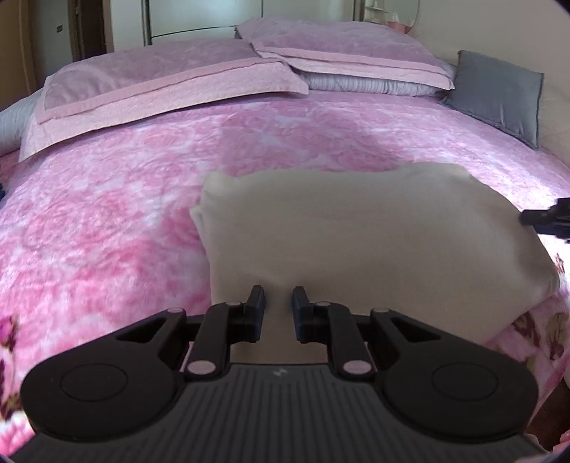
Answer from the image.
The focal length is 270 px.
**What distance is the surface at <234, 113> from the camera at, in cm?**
approximately 54.6 cm

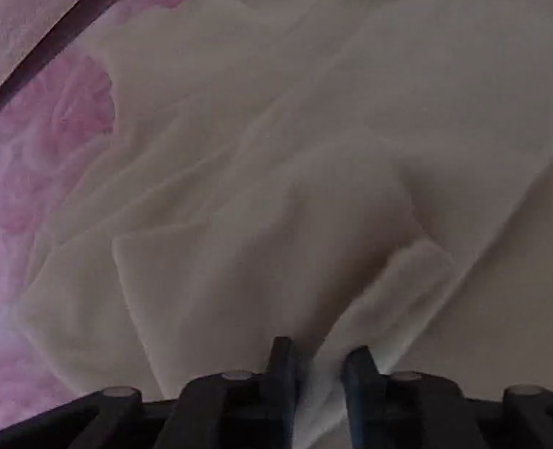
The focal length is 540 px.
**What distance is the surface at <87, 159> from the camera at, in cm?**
approximately 29.6 cm

